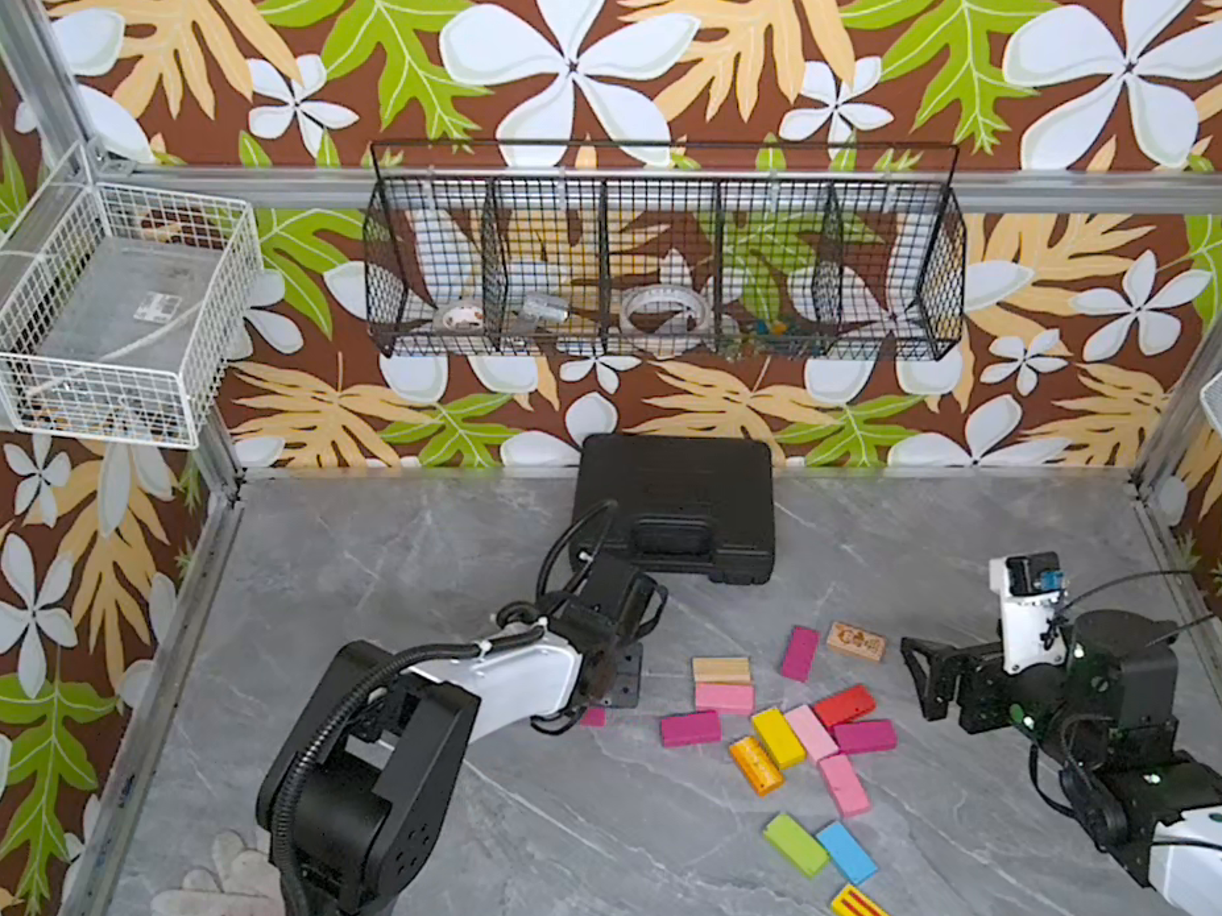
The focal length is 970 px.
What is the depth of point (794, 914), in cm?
88.2
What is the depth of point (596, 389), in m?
1.170
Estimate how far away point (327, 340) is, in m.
1.111
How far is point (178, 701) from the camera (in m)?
1.033
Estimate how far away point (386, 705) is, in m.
0.598
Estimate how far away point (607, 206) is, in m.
0.943
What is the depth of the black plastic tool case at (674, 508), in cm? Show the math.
Opposite edges: (571, 505), (776, 511)
Actual size ≈ 24.4 cm
Size in the image = √((776 - 571)² + (511 - 505)²) = 205 px
Depth = focal length × actual size / size in the image = 970 × 24.4 / 205 = 115.5 cm
